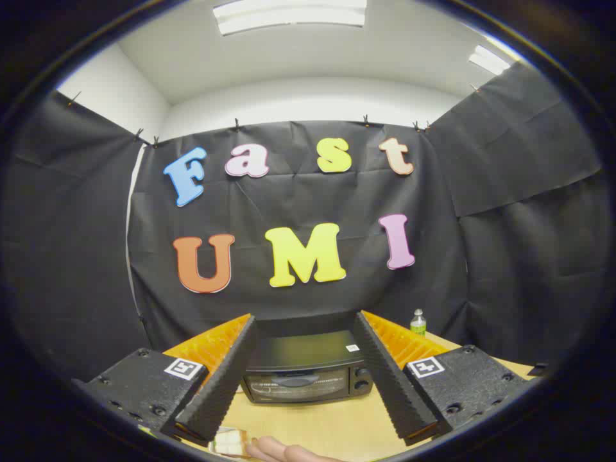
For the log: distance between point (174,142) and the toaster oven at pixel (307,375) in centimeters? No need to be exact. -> ~163 cm
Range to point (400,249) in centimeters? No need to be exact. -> ~100 cm
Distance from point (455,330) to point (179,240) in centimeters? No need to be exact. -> ~168 cm
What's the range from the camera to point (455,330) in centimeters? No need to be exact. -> ~89 cm
